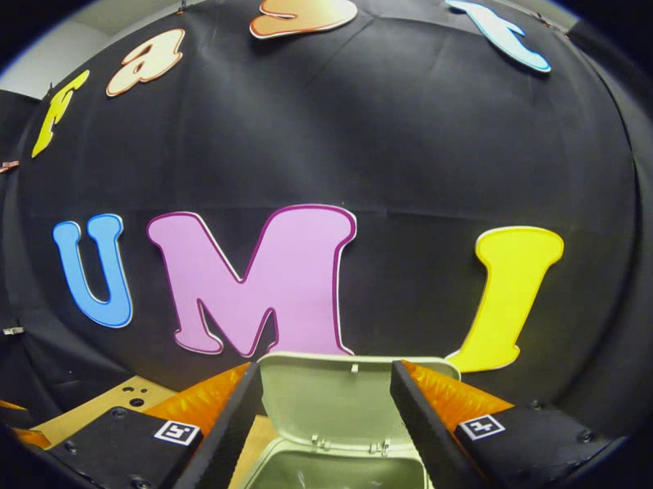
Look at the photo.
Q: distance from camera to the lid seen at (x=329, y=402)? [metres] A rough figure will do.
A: 0.20 m.
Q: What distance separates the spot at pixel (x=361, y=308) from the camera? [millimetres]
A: 359 mm.
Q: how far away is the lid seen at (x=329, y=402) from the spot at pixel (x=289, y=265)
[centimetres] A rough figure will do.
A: 21 cm.
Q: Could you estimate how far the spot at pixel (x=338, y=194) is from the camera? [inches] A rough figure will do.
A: 13 in.
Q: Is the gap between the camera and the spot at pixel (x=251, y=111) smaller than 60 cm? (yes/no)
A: Yes.
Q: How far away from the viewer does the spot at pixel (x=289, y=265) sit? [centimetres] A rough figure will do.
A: 36 cm.
